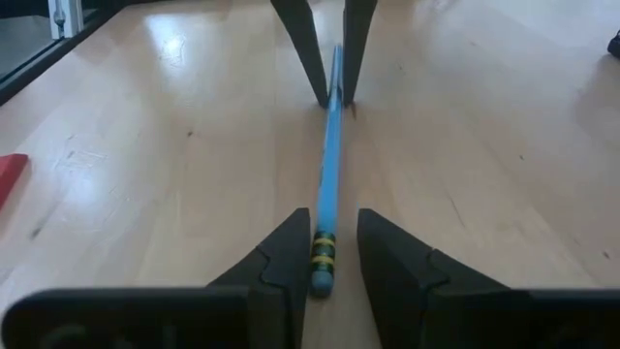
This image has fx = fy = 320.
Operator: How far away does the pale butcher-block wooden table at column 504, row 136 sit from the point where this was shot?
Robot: 15.3 cm
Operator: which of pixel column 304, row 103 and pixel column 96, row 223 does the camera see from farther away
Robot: pixel column 304, row 103
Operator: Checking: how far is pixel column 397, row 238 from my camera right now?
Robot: 8.0 cm
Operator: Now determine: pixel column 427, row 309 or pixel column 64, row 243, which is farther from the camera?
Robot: pixel column 64, row 243
